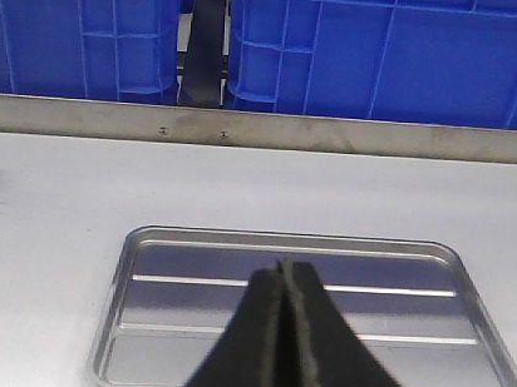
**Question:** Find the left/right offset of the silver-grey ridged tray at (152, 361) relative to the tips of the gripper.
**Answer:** 2.8 inches to the left

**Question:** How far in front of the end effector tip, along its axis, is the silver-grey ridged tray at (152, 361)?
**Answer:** 7.1 inches

